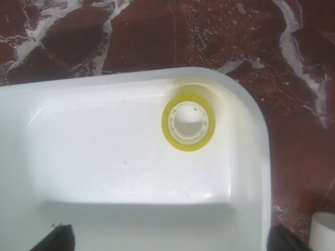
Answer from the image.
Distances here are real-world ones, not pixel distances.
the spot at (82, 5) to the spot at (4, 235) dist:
0.222 m
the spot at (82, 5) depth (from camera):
0.198 m
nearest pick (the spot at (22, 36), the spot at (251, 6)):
the spot at (251, 6)
